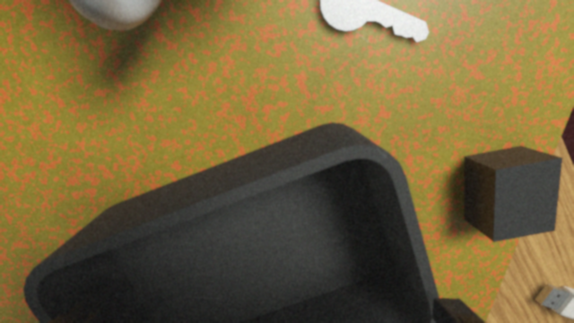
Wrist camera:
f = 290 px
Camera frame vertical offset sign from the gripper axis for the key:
up
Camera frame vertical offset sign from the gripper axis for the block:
up
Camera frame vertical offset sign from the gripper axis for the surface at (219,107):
up
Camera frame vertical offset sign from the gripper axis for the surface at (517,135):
up
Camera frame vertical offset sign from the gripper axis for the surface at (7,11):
up
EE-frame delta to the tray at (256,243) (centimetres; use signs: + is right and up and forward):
(-1, +0, +5)
